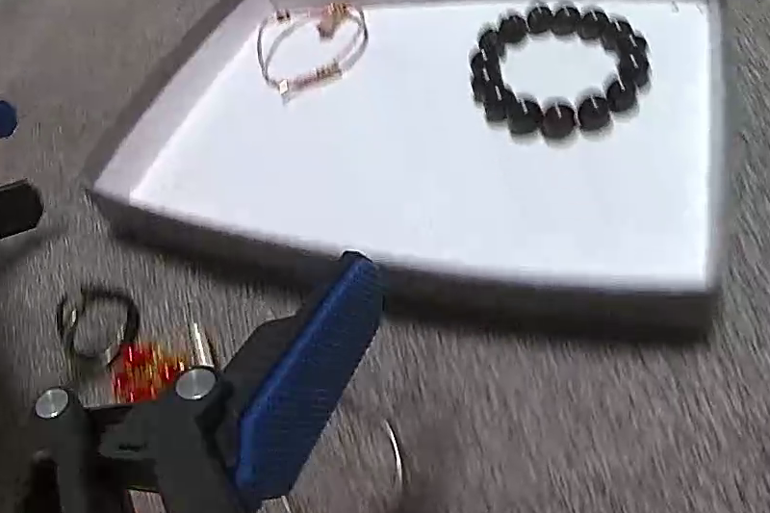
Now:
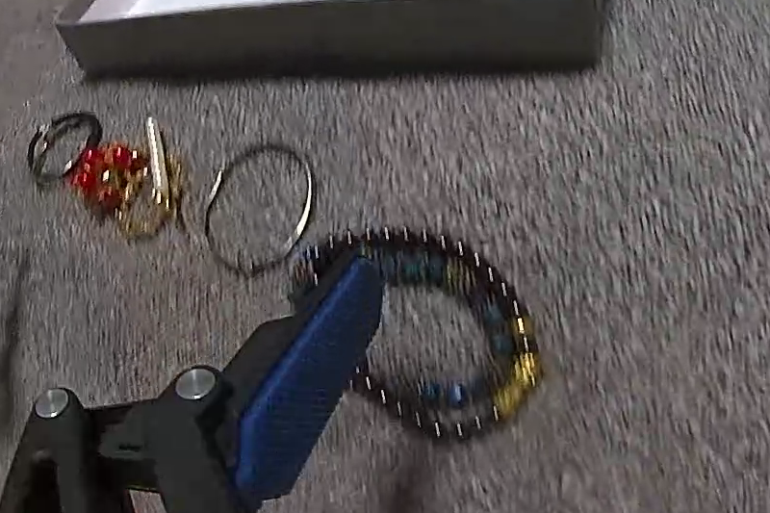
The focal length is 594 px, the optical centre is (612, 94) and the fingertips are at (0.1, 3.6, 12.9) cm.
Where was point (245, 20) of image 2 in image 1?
[306, 256]
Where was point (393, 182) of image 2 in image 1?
[495, 472]
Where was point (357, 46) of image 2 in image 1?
[437, 298]
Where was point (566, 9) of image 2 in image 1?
[680, 296]
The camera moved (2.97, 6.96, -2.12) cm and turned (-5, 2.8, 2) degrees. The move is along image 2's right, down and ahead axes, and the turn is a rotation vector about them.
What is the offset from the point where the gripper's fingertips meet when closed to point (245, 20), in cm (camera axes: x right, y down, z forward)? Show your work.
Match in image 1: (306, 256)
Lens distortion: too large to triangulate
Estimated depth ≈ 19.1 cm
Right of the camera ≈ -13.8 cm
Down from the camera ≈ -2.8 cm
Offset = (right, down, depth) - fingertips = (-13.8, -2.8, 19.1) - (0.1, 3.6, 12.9) = (-13.9, -6.4, 6.2) cm
Would closing now pinch that exact spot? no
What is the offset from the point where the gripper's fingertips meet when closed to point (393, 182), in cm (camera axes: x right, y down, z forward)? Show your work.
Match in image 1: (495, 472)
Lens distortion: too large to triangulate
Estimated depth ≈ 17.2 cm
Right of the camera ≈ -6.7 cm
Down from the camera ≈ 2.7 cm
Offset = (right, down, depth) - fingertips = (-6.7, 2.7, 17.2) - (0.1, 3.6, 12.9) = (-6.8, -0.9, 4.3) cm
Would closing now pinch that exact spot? no
